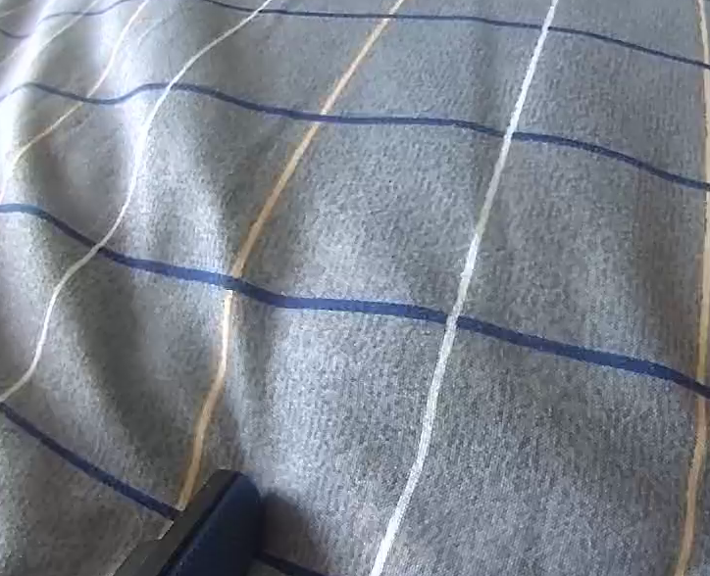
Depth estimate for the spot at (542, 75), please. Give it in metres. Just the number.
0.148

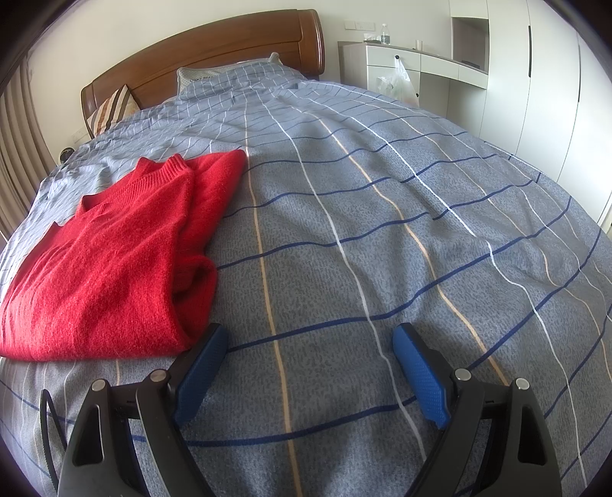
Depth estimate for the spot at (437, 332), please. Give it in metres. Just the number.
0.089

